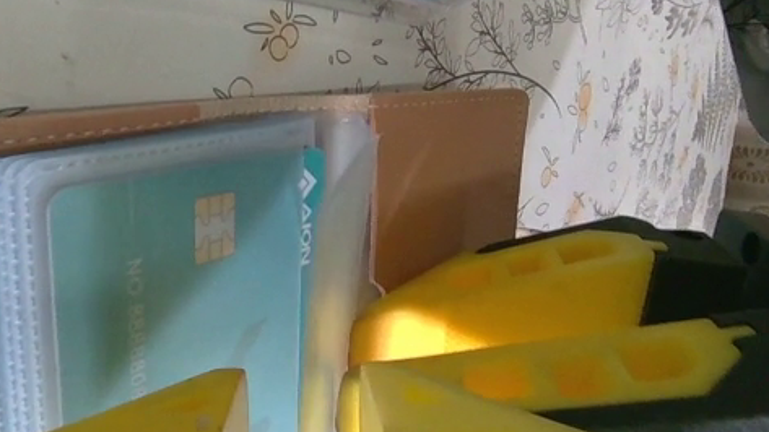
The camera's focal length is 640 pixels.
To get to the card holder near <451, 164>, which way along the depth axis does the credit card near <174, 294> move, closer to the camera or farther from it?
Farther
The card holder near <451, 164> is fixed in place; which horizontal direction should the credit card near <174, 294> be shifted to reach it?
Right
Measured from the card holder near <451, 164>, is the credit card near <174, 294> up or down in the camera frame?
Down
